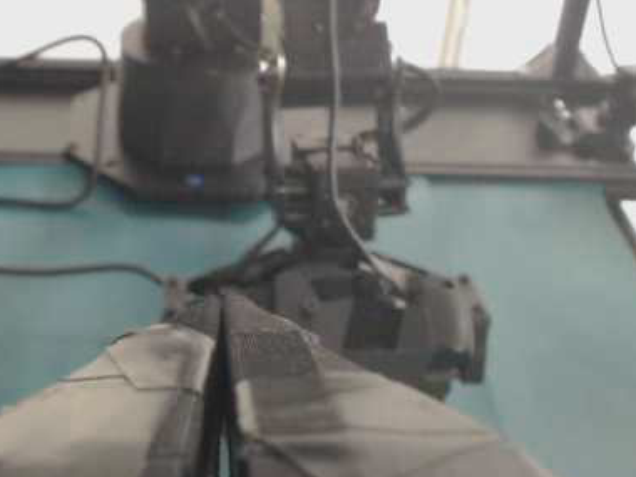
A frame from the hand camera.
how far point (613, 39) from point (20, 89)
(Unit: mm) Around 496 mm, point to point.
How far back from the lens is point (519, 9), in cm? I'd say 143.4 cm.
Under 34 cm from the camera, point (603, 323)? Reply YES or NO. NO.
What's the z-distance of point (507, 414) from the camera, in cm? It's about 59.9 cm away.
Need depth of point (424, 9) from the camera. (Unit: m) The camera is 1.423 m from point (424, 9).
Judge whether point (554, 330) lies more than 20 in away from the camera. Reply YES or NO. YES.
